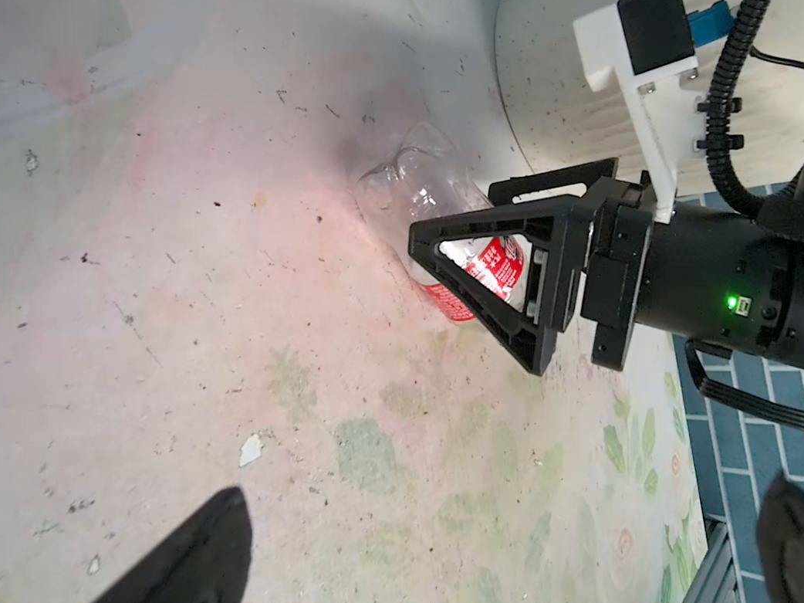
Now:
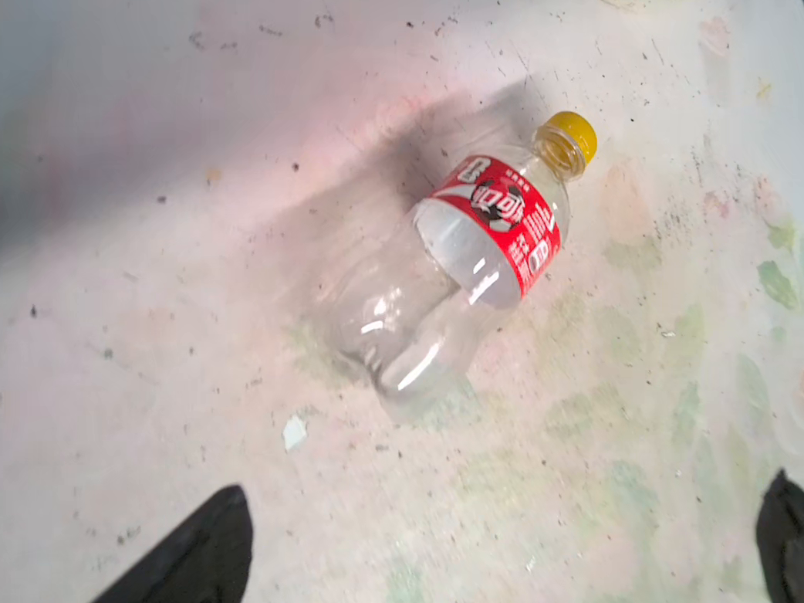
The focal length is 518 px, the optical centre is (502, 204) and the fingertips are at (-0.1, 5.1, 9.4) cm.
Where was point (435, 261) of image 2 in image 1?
[394, 335]
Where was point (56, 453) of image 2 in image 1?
[50, 398]
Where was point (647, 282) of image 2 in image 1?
[532, 411]
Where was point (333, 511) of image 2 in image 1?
[259, 541]
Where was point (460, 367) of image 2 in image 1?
[390, 436]
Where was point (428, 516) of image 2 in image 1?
[332, 572]
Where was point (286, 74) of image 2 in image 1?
[333, 146]
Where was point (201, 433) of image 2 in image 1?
[177, 423]
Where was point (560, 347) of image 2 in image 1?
[464, 445]
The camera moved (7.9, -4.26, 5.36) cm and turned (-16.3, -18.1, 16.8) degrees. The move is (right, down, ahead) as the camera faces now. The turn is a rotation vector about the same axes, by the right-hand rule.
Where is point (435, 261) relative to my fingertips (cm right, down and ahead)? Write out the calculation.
In image 1: (394, 335)
Lens distortion: small
Corrected for the turn = (394, 335) rotated by (16.3, 18.1, -16.8) degrees = (579, 186)
Disparity in x = 579 - 435 = 144 px
Pixels from centre = 579 - 502 = 77 px
Depth = (focal length * move right - pixels from centre * move ahead) / disparity = (518 * 7.9 - 77 * 5.36) / 144 = (4092.2 - 412.72) / 144 = 3679.48 / 144 = 25.6 cm
Right of the camera ~ -3.3 cm
Down from the camera ~ 2.6 cm
Offset = (right, down, depth) - fingertips = (-3.3, 2.6, 25.6) - (-0.1, 5.1, 9.4) = (-3.2, -2.5, 16.2) cm
Between the fingers? no
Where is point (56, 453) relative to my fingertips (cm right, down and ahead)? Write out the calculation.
In image 1: (50, 398)
Lens distortion: small
Corrected for the turn = (50, 398) rotated by (16.3, 18.1, -16.8) degrees = (338, 297)
Disparity in x = 338 - 56 = 282 px
Pixels from centre = 338 - 502 = -164 px
Depth = (focal length * move right - pixels from centre * move ahead) / disparity = (518 * 7.9 - (-164) * 5.36) / 282 = (4092.2 - (-879.04)) / 282 = 4971.24 / 282 = 17.6 cm
Right of the camera ~ -15.2 cm
Down from the camera ~ 7.8 cm
Offset = (right, down, depth) - fingertips = (-15.2, 7.8, 17.6) - (-0.1, 5.1, 9.4) = (-15.1, 2.7, 8.2) cm
Between the fingers? no
